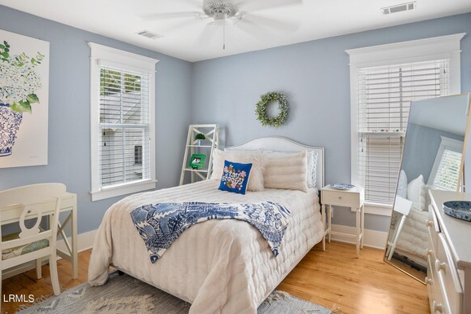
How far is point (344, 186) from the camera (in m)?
3.371
